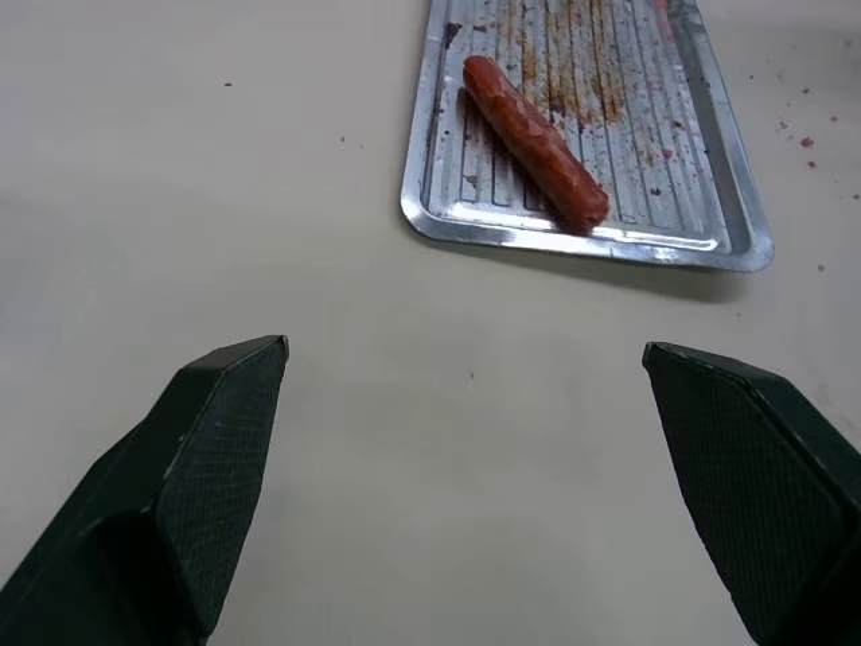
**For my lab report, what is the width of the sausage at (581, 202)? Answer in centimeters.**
It measures about 1.7 cm.

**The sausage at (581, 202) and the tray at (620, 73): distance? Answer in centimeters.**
Somewhere around 9.8 cm.

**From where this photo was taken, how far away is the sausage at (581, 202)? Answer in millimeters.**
179 mm or so.

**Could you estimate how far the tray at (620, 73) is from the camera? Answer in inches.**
Maybe 9.3 in.

